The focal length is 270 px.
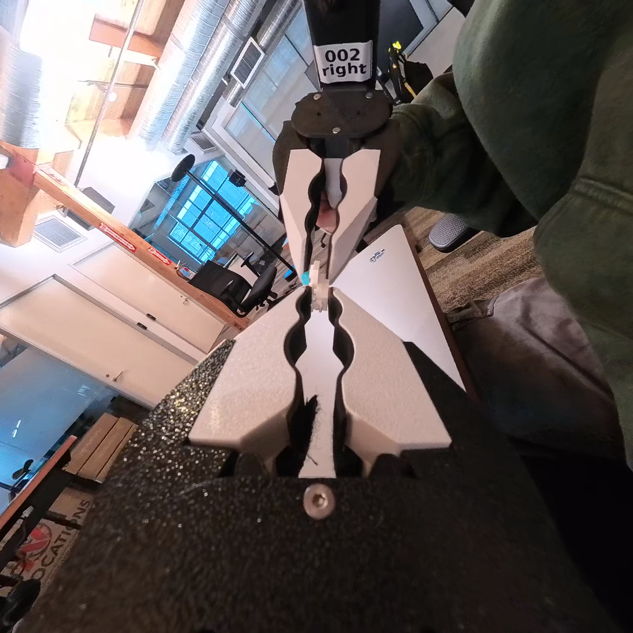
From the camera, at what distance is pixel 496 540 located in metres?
0.04

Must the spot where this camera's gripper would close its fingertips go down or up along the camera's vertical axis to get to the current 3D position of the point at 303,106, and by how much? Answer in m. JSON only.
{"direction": "up", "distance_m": 0.145}

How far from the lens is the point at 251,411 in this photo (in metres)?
0.07

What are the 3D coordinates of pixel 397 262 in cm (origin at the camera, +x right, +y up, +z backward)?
(13.8, 9.1, -45.0)

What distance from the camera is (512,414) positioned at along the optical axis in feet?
1.01

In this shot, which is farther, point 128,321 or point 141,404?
point 128,321

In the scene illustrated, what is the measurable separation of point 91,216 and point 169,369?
2330 mm

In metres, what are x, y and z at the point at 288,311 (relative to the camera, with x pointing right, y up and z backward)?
(-0.012, 0.002, -0.111)

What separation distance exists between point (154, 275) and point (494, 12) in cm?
574.1

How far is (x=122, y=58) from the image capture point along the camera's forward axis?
2950 millimetres

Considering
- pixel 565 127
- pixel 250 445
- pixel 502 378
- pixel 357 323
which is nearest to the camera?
pixel 250 445

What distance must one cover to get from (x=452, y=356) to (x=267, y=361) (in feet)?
0.73

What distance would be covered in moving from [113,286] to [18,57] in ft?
10.03

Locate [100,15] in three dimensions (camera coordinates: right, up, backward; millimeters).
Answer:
(-2382, 3324, -2928)

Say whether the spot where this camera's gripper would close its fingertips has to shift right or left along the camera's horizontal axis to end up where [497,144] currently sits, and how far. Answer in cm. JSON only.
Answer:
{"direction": "right", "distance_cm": 13.0}

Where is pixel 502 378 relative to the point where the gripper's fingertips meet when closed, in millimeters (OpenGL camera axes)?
(216, -87, -155)

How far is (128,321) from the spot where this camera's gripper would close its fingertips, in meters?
4.89

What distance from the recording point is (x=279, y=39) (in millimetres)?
4851

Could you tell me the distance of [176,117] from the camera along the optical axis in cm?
441.7

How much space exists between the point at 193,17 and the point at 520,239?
4534 mm

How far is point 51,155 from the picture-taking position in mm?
2930

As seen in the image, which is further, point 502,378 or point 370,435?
point 502,378

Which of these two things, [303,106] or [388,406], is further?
[303,106]

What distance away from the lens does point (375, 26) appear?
0.539 feet

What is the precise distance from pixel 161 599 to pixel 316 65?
0.893ft

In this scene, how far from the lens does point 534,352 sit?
0.29m

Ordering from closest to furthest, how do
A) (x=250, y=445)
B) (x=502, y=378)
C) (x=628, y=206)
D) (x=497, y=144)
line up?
(x=250, y=445) < (x=628, y=206) < (x=497, y=144) < (x=502, y=378)
